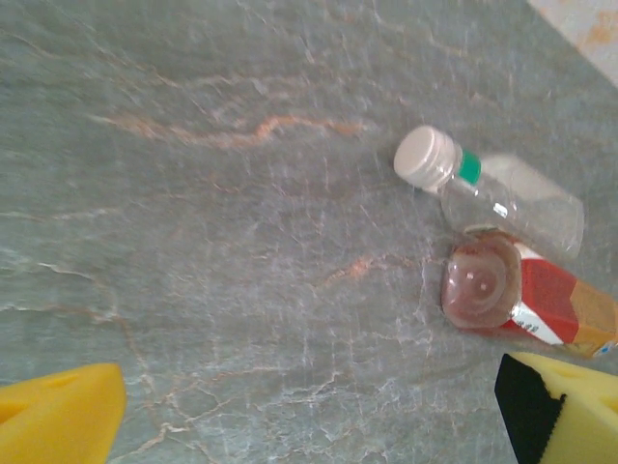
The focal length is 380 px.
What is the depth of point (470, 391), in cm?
30.6
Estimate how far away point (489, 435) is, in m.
0.311
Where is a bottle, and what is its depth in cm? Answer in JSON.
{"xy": [492, 190], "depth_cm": 26.8}
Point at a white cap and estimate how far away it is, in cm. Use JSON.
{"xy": [428, 154], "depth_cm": 24.9}
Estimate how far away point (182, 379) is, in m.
0.205
